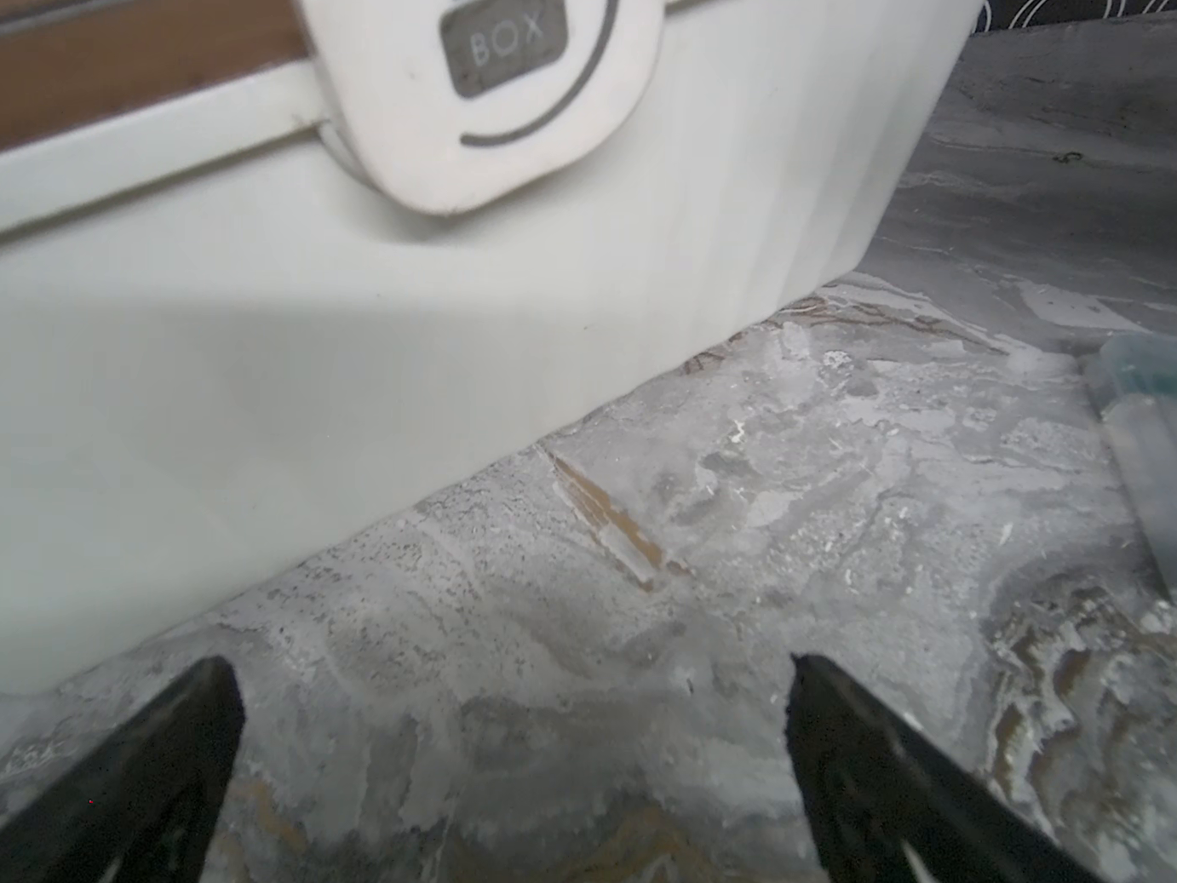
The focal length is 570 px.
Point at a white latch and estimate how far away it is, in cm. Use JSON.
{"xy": [480, 3], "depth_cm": 7.4}
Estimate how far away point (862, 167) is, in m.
0.173
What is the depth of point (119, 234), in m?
0.083
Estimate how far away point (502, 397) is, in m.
0.159
